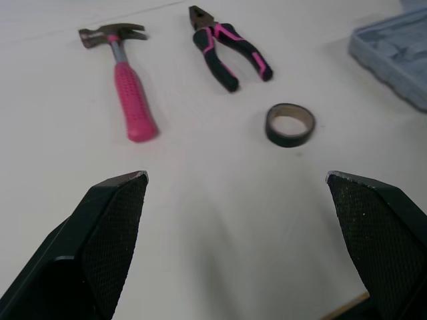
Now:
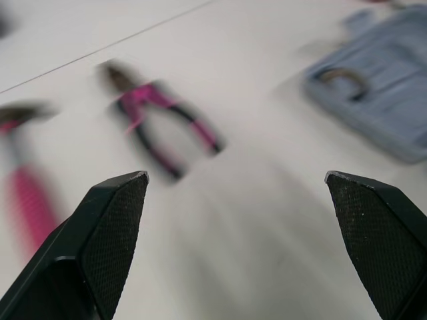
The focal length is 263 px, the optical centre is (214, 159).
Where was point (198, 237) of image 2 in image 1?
[239, 126]
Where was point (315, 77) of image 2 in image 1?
[362, 38]
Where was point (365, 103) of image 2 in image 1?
[404, 63]
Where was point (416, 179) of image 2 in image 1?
out of view
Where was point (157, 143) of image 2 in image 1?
[221, 65]
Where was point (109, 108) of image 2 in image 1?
[188, 38]
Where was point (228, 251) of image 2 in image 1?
[260, 139]
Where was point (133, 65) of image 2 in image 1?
[211, 12]
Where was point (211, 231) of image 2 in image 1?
[250, 125]
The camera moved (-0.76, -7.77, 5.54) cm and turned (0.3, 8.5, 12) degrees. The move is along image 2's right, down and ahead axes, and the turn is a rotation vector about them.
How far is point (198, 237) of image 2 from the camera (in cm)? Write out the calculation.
Same point in image 1: (239, 126)
Lens distortion: small
With the camera's turn undone = (239, 126) rotated by (-0.3, -8.5, -12) degrees = (193, 127)
Disparity in y = 127 - 237 = -110 px
Pixels from centre = 127 - 159 = -32 px
Depth = (focal length · move down - pixels from centre · move ahead) / disparity = (263 · (-7.77) - (-32) · 5.54) / (-110) = (-2043.51 - (-177.28)) / (-110) = -1866.23 / (-110) = 17.0 cm
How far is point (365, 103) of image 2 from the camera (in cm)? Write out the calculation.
Same point in image 1: (404, 63)
Lens distortion: small
With the camera's turn undone = (404, 63) rotated by (-0.3, -8.5, -12) degrees = (329, 42)
Disparity in y = 42 - 103 = -61 px
Pixels from centre = 42 - 159 = -117 px
Depth = (focal length · move down - pixels from centre · move ahead) / disparity = (263 · (-7.77) - (-117) · 5.54) / (-61) = (-2043.51 - (-648.18)) / (-61) = -1395.33 / (-61) = 22.9 cm
